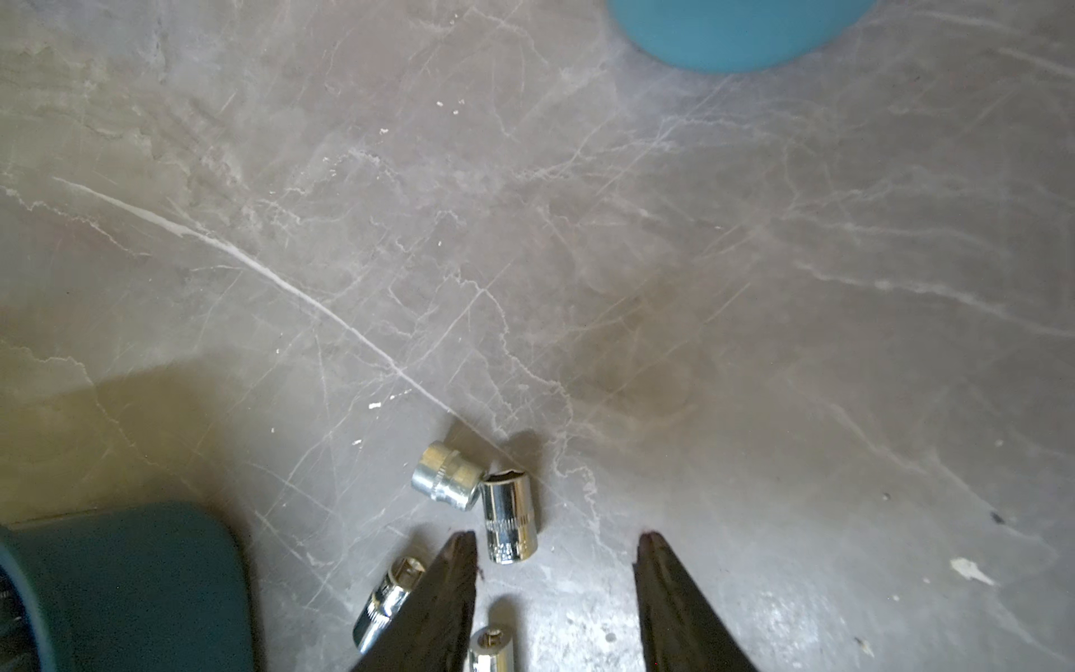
Does a rightward nudge carry the blue vase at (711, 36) toward the centre or away from the centre of the image?
a) away from the centre b) toward the centre
a)
To push the blue vase aside, should the gripper travel along the right or left part of the frame?
a) left b) right
b)
